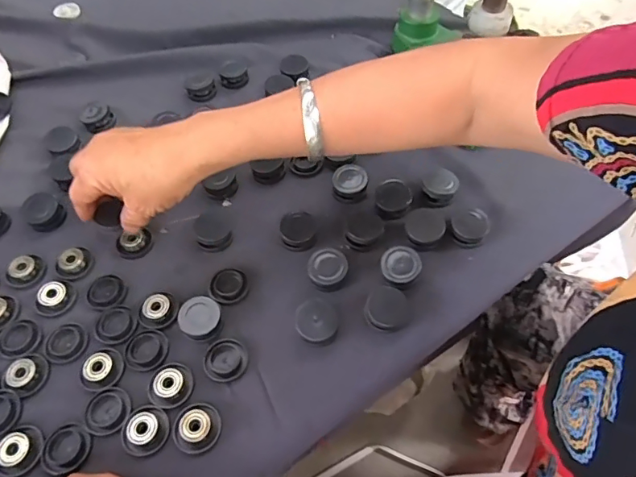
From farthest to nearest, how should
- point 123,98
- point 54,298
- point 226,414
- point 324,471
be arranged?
point 324,471 > point 123,98 > point 54,298 > point 226,414

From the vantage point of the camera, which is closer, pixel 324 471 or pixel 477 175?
pixel 477 175

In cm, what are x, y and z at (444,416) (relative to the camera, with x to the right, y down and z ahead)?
(21.4, 30.0, 81.5)

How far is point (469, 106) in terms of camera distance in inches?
13.40

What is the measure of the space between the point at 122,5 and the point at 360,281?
0.544 metres

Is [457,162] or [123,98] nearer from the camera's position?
[457,162]

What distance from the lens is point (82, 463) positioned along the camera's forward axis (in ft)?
1.115

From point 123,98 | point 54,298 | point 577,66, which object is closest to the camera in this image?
point 577,66

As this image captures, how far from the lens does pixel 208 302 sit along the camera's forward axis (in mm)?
391

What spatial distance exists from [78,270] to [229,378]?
0.579 feet

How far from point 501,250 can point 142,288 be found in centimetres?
31.8

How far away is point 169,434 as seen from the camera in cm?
34.7

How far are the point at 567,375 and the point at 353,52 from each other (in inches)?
16.95

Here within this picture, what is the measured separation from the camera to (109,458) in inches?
13.42

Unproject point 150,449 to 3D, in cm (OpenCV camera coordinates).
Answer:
(-11.8, 14.9, 34.1)

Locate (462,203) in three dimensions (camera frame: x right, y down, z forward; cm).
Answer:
(13.3, -3.2, 44.6)

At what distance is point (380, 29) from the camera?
1.965ft

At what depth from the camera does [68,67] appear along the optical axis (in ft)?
1.912

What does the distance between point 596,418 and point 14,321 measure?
1.409 ft

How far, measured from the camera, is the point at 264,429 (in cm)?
34.9

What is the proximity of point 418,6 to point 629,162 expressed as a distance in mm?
351

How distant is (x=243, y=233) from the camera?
44.8cm

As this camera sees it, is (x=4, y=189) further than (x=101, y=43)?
No
